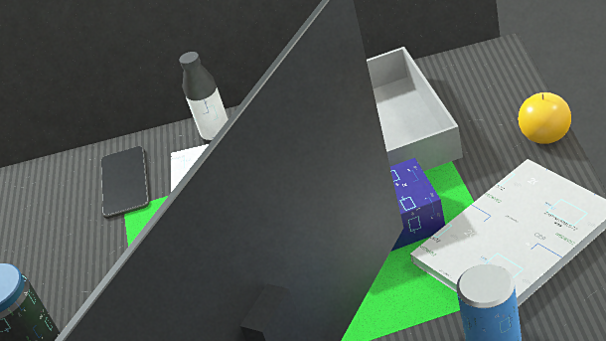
In the real scene, the book at (519,230) and the can at (490,316) are separated by 0.23 meters, point to point.
Straight-line distance, the phone at (124,182) to the spot at (469,284): 0.68 meters.
A string stretched from the bottle at (203,97) to the spot at (324,149) would measure 0.56 meters.
